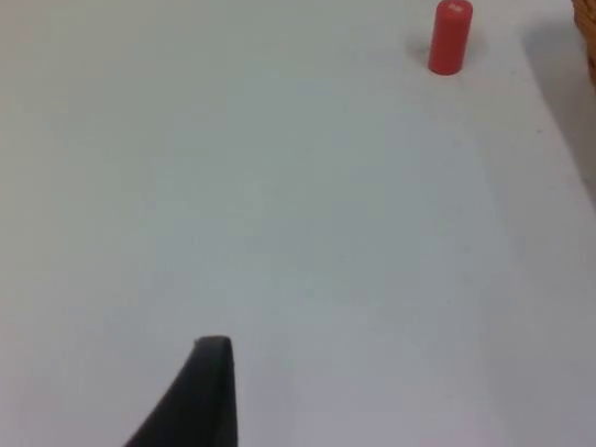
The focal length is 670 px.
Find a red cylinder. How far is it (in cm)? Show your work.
Position in the image: (453, 18)
Edge pixels: (433, 33), (466, 39)
Size in pixels = sqrt((466 - 433)**2 + (39 - 33)**2) = 34 px
Actual size ~ 2.8 cm
Distance = focal length * actual size / size in pixels = 670 * 2.8 / 34 = 55.2 cm
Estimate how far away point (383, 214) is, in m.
0.501
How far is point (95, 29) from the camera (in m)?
0.687
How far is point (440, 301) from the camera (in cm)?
44.9
